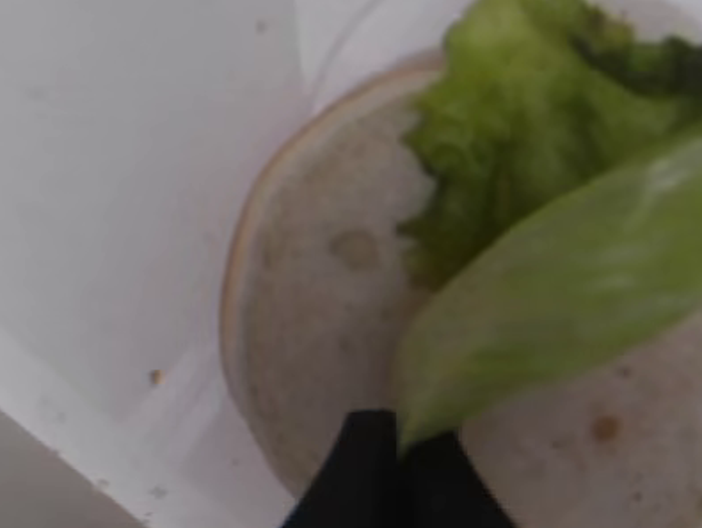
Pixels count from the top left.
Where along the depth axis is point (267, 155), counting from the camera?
Somewhere near 5.7 in.
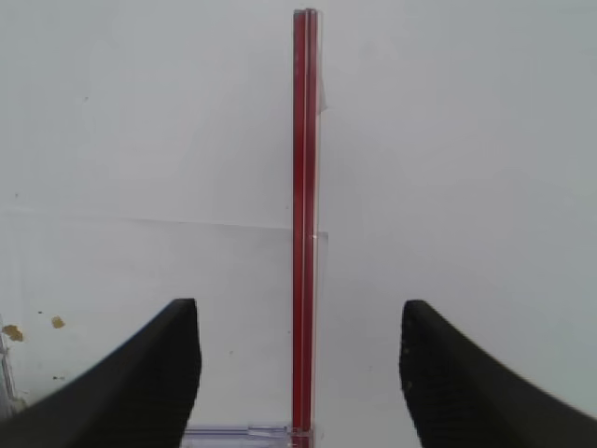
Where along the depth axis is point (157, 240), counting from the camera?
Somewhere near 8.9 in.
